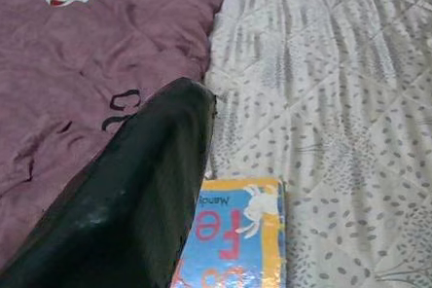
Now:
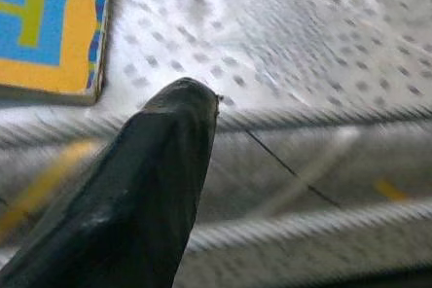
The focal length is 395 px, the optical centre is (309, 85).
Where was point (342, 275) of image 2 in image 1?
out of view
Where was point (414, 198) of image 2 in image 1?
out of view
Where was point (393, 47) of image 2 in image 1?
out of view
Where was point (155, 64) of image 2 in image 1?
out of view
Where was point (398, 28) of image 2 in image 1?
out of view
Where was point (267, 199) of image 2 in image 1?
out of view
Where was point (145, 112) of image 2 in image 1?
on the gripper
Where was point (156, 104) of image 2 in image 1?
on the gripper
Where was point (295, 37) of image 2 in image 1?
out of view
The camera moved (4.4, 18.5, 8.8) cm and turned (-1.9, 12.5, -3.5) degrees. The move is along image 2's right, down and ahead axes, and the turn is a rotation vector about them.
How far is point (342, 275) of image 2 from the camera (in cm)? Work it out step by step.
Match in image 1: out of view, so can't triangulate
Depth by eye ≈ 34.2 cm
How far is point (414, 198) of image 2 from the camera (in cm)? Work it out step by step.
Match in image 1: out of view, so can't triangulate
Depth by eye ≈ 26.3 cm
